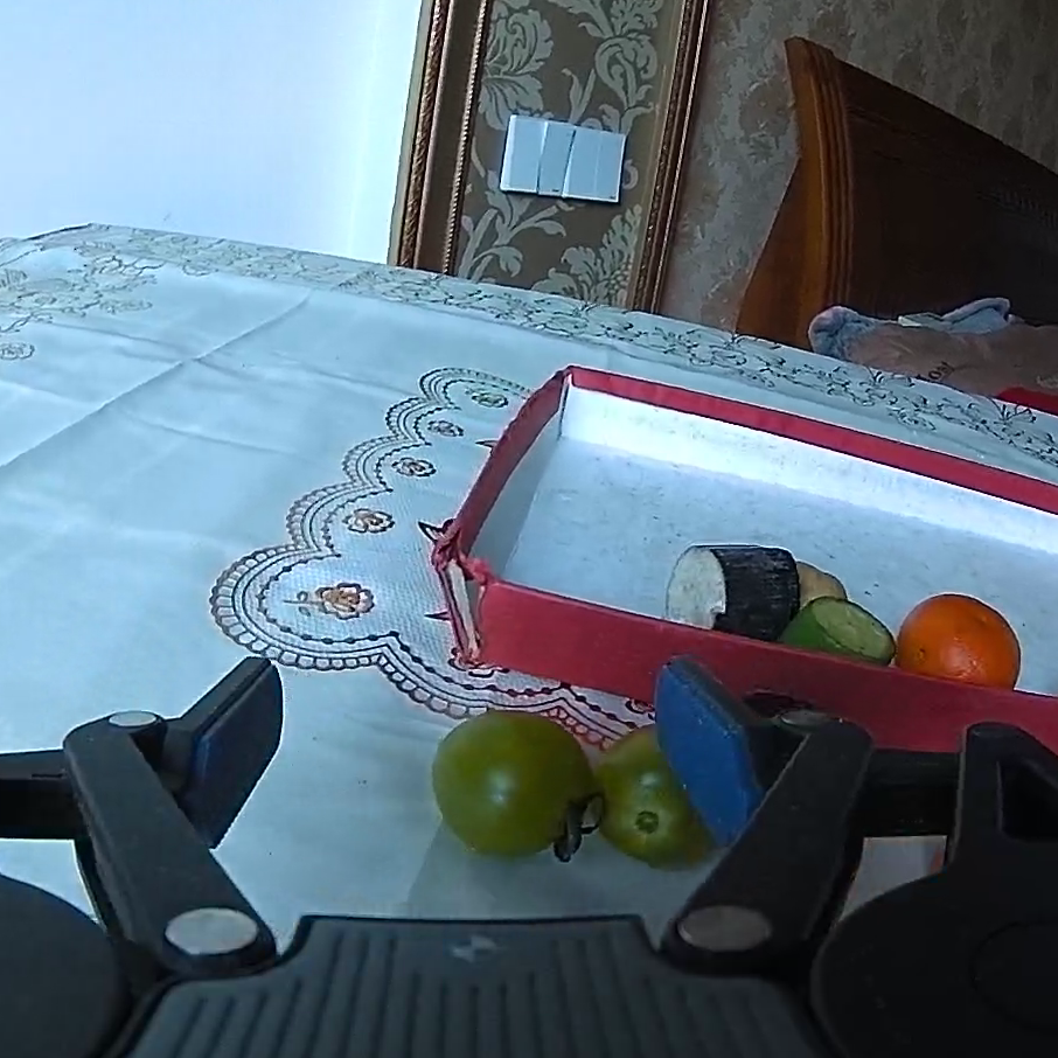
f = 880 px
If you swept your gaze across the photo from one side edge to the other, which edge, right or left, should you start from to reach the cucumber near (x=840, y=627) as late as possible?
=> Left.
The orange fruit near (x=962, y=638) sits toward which compass direction, west or east, if this photo was taken with the camera level and looking north?
=> East.
Which direction, left or right as seen by the camera, moves the green fruit near (x=515, y=786) horizontally farther from the orange fruit near (x=962, y=638)?
=> Left.
